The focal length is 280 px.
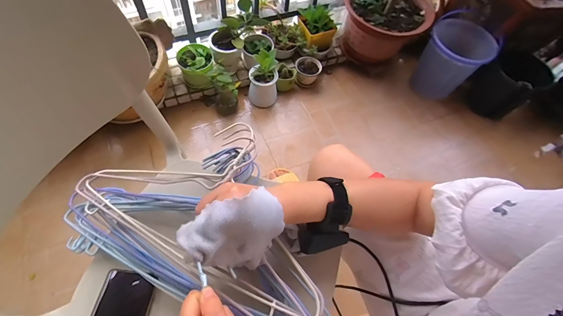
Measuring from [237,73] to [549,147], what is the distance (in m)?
1.239

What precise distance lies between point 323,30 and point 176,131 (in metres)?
0.670

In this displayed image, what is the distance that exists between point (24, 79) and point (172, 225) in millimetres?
277

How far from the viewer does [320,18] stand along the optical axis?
3.400 feet

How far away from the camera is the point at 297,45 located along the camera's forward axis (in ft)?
3.430

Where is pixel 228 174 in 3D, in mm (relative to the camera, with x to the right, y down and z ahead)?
(-81, 24, 417)

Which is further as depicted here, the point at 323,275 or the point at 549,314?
the point at 323,275

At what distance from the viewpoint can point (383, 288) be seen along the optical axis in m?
0.466

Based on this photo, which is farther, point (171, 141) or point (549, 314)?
point (171, 141)

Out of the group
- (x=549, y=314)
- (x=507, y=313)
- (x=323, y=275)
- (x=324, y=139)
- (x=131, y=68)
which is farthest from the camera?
(x=324, y=139)

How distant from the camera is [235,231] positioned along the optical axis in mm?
302

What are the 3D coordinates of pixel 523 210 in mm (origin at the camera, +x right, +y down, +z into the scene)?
(233, 50, 284)

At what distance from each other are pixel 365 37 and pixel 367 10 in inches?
3.46

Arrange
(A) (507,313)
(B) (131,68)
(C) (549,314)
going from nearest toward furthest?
(C) (549,314)
(A) (507,313)
(B) (131,68)

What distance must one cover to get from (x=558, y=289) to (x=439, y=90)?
1.011m

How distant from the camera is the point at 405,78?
3.828 feet

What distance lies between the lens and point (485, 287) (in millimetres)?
330

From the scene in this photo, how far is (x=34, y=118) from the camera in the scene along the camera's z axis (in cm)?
29.5

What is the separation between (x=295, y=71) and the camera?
1031 millimetres

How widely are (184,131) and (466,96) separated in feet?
3.755

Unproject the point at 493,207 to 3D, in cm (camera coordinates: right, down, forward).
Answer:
(22.3, 5.2, 31.0)

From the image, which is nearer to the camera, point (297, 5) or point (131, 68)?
point (131, 68)

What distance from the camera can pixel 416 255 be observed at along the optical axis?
1.457 feet
